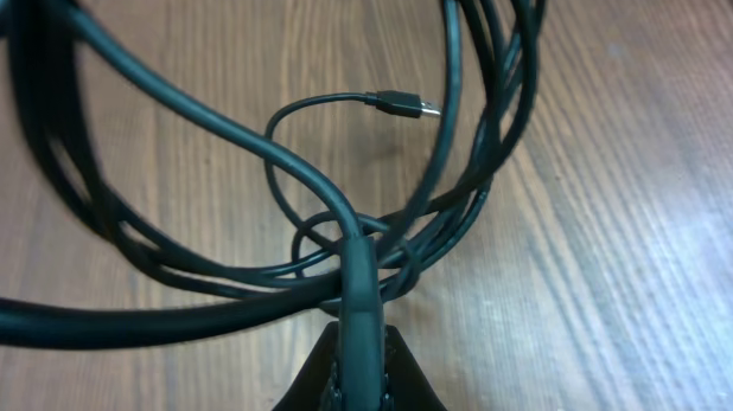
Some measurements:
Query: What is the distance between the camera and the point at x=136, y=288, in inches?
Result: about 11.0 inches
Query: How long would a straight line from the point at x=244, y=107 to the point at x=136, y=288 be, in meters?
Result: about 0.163 meters
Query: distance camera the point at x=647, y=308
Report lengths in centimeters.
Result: about 22.5 centimeters
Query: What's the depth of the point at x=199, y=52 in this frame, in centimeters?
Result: about 35.2 centimeters
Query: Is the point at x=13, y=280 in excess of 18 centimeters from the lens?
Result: yes
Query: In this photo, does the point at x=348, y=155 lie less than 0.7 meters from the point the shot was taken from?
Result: yes
